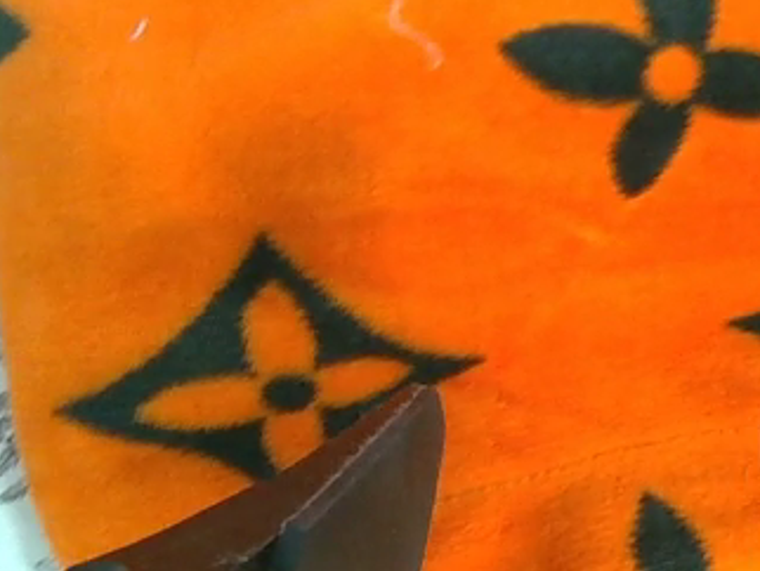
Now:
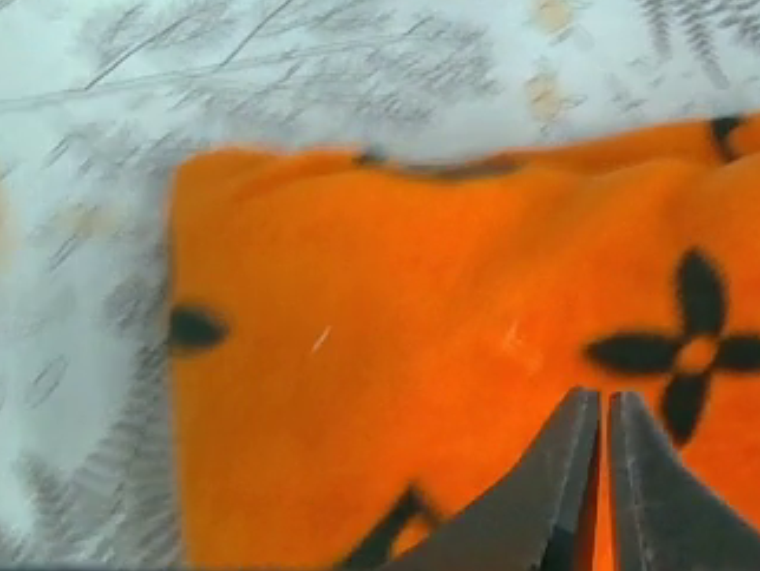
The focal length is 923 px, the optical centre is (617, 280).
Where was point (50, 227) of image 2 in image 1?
out of view
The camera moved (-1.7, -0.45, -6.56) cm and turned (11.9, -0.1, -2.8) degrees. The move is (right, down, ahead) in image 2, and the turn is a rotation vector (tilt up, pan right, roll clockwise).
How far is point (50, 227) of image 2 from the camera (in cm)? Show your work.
In image 1: out of view, so can't triangulate
Depth: about 26.5 cm
